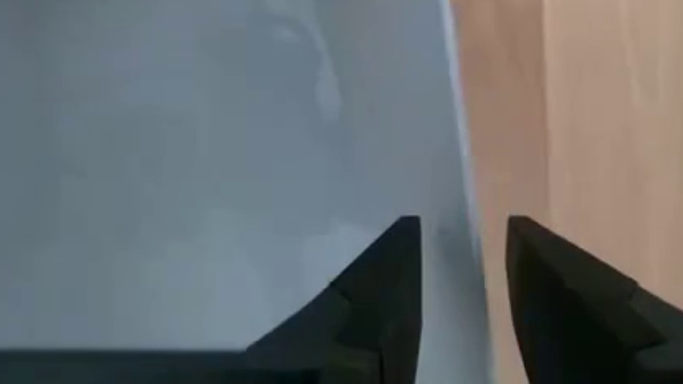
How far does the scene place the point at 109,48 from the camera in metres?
0.151

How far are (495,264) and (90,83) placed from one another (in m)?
0.136

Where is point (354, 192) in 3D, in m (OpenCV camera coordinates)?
(0.005, 0.000, 0.166)

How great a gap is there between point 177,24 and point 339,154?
0.192ft

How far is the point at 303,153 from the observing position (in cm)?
16.3

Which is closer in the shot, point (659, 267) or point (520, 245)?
point (520, 245)

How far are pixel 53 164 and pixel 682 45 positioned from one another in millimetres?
212

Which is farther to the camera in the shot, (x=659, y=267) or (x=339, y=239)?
(x=659, y=267)

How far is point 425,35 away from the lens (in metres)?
0.163

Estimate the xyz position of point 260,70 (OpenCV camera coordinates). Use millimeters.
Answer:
(-23, -36, 159)

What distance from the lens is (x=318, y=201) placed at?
0.166 m

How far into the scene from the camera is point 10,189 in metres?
0.153

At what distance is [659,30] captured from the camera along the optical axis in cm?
18.1

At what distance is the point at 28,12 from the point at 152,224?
0.209 ft

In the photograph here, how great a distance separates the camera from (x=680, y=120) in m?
0.189

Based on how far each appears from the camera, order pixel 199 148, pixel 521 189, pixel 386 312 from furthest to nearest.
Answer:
1. pixel 521 189
2. pixel 199 148
3. pixel 386 312

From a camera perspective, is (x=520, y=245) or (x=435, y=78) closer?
(x=520, y=245)

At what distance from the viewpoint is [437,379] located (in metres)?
0.176

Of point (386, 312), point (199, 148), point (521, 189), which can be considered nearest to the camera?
point (386, 312)

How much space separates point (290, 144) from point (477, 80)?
65 mm

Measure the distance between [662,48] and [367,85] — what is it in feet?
0.374

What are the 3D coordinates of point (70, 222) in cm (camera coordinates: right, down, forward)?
(-7.3, 0.8, 15.6)

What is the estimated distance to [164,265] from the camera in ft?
0.530
